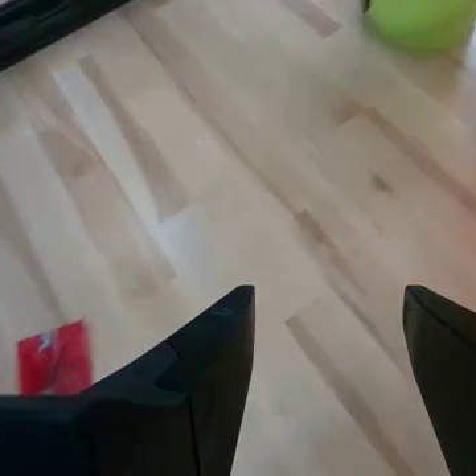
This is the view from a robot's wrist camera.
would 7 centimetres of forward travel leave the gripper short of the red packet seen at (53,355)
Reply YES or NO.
YES
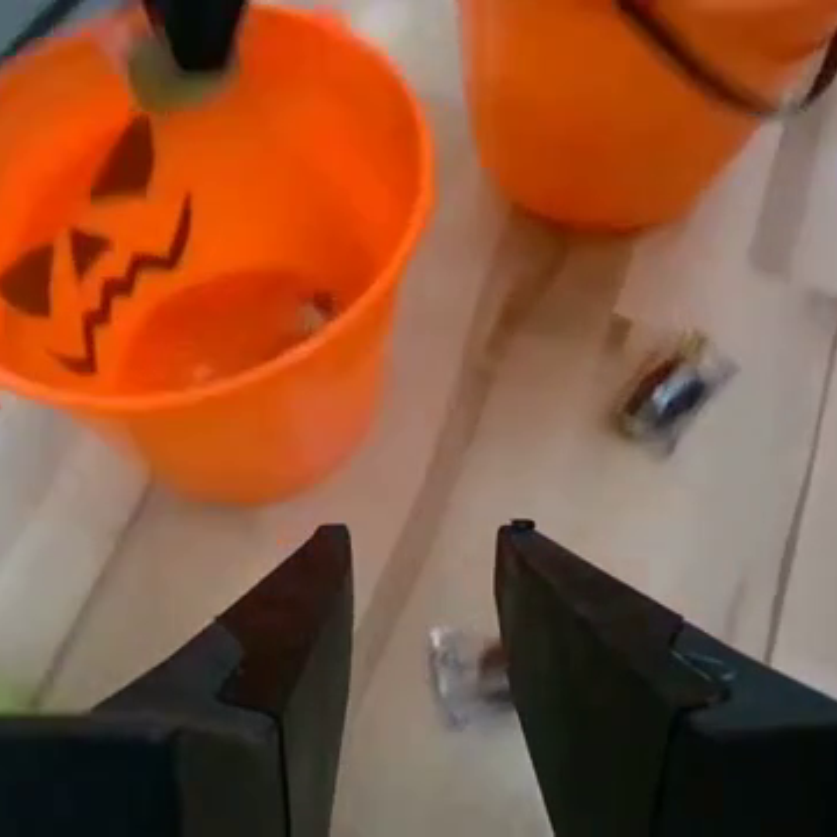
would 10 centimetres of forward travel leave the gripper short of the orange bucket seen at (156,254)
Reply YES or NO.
YES
